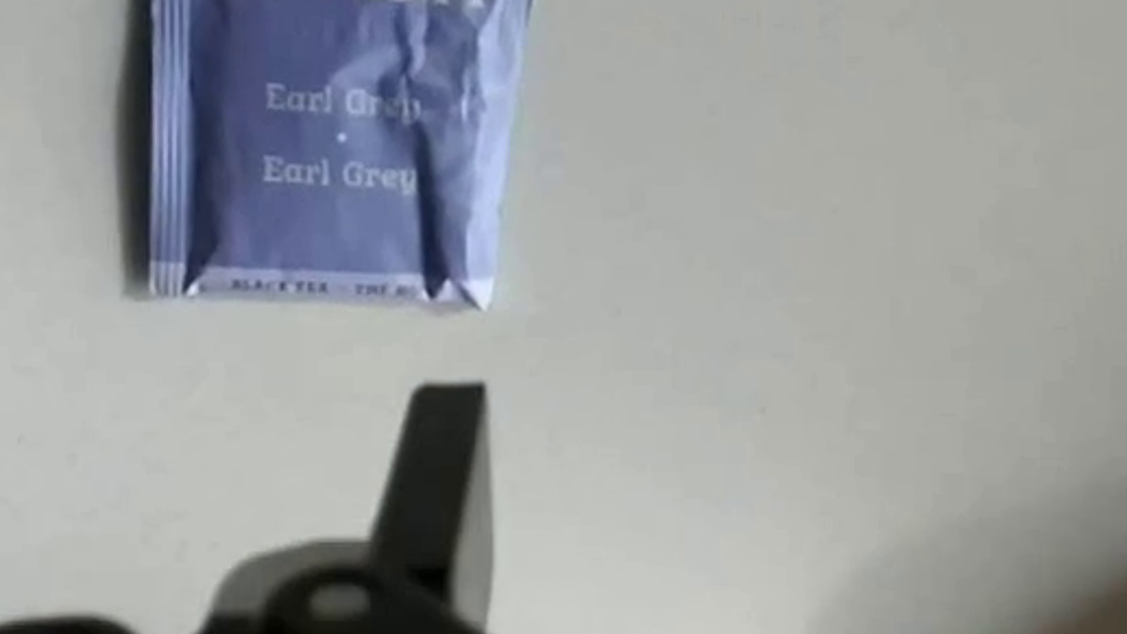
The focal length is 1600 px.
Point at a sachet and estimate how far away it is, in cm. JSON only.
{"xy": [336, 88], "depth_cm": 28.1}
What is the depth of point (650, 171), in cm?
29.9
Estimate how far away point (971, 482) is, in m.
0.327
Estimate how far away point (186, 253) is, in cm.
28.6
